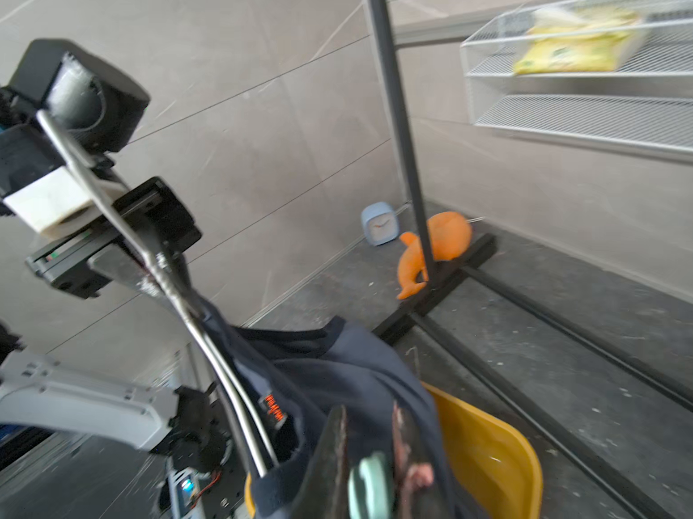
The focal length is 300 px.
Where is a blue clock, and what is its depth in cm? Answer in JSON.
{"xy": [380, 227], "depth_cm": 80.4}
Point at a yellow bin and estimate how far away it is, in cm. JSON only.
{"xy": [494, 462], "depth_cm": 41.6}
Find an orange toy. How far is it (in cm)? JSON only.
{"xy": [449, 229], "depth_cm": 67.7}
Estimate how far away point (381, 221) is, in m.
0.80
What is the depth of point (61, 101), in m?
0.23
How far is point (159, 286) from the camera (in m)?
0.23
